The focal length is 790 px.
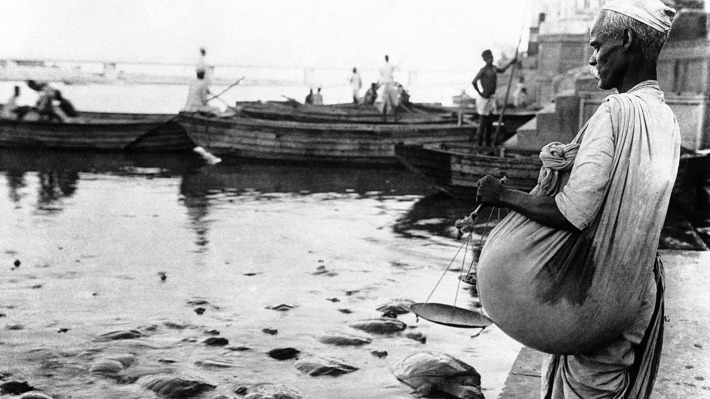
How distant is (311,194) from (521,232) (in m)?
13.1

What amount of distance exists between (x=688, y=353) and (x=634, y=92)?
238cm

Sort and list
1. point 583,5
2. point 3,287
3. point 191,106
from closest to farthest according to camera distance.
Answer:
point 3,287 < point 191,106 < point 583,5

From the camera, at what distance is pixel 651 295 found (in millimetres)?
2559

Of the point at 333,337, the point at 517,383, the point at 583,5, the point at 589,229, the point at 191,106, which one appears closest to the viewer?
the point at 589,229

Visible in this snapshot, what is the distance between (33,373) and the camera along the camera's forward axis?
5.50 meters

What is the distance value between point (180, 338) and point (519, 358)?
9.45 ft

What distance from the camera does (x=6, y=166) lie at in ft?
63.0

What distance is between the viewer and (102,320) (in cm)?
676

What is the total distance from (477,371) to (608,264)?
3.42 m

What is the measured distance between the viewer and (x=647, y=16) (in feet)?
8.13

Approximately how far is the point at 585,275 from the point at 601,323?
0.53ft

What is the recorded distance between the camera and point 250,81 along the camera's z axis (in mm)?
44906

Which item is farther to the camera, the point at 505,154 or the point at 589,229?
the point at 505,154

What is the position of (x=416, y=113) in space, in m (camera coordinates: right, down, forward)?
(1.94, -2.71, 24.92)

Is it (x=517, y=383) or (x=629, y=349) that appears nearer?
(x=629, y=349)

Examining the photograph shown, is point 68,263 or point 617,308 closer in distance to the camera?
point 617,308

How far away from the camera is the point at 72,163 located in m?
20.3

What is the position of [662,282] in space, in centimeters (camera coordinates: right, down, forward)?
(104, 28, 268)

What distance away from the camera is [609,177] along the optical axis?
2.38 m

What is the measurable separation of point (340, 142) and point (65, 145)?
8616 mm

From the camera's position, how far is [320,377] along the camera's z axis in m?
5.54

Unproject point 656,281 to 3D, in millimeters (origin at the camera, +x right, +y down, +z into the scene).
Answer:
(1013, 275, 2662)
